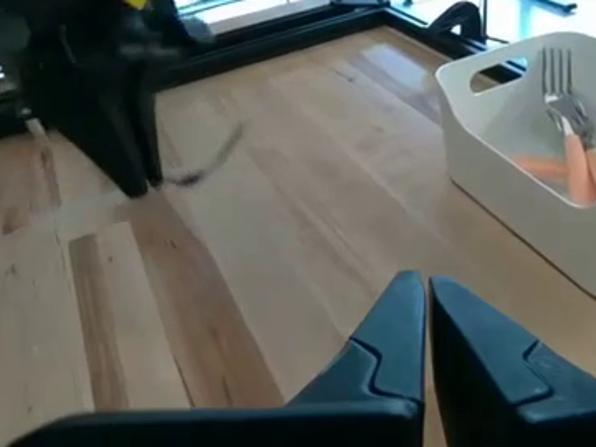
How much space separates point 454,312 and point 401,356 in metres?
0.017

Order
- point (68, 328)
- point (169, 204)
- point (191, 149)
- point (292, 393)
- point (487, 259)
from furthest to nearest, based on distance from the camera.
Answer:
point (191, 149)
point (169, 204)
point (68, 328)
point (487, 259)
point (292, 393)

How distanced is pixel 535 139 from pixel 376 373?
39.8cm

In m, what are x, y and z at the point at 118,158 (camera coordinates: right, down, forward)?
(-0.096, -0.036, 0.312)

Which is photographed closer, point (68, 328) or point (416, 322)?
point (416, 322)

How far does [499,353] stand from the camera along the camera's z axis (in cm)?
6.8

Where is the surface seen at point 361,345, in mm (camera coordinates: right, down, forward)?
(9, 16, 72)

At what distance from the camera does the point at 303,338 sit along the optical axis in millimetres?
315

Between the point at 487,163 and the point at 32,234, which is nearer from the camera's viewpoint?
the point at 487,163

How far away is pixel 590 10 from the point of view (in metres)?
2.764

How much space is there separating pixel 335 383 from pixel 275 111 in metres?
0.494

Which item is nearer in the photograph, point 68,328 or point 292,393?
point 292,393

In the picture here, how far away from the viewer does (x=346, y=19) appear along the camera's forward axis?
667 millimetres

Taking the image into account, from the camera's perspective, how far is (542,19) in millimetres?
2790

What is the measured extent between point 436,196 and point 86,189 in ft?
0.959

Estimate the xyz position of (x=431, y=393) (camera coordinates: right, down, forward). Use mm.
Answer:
(66, 83, 260)

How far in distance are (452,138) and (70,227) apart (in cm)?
29.7

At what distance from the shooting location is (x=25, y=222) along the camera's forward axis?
0.460 metres

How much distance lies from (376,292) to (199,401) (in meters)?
0.117

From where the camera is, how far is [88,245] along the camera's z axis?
42.2 cm

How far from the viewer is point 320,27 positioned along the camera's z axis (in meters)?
0.659

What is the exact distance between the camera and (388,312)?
83mm

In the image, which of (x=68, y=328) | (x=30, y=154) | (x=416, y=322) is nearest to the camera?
(x=416, y=322)
